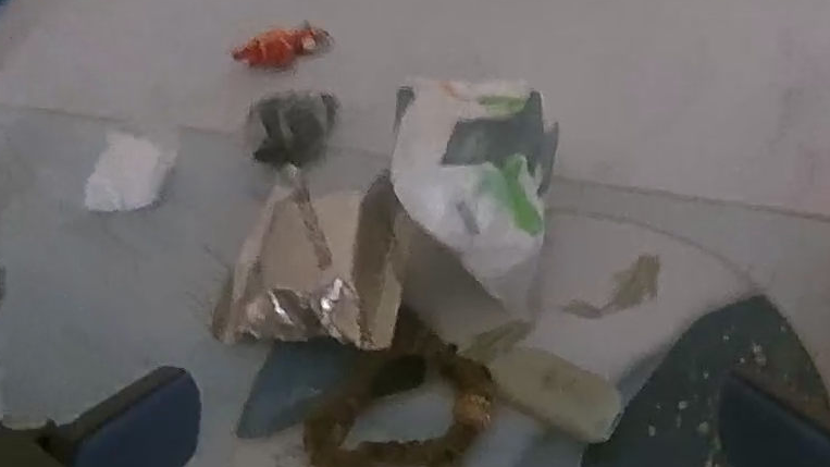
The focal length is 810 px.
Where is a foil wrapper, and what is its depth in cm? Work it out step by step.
Location: (321, 262)
Edge pixels: (306, 339), (318, 197)
Apparent size = sqrt((318 - 306)^2 + (339 - 197)^2) = 143 px
Actual size ≈ 6.1 cm
Depth = focal length * actual size / apparent size = 810 * 6.1 / 143 = 34.6 cm
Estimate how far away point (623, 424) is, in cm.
30.4
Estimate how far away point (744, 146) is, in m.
0.411
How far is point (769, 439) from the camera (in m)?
0.108
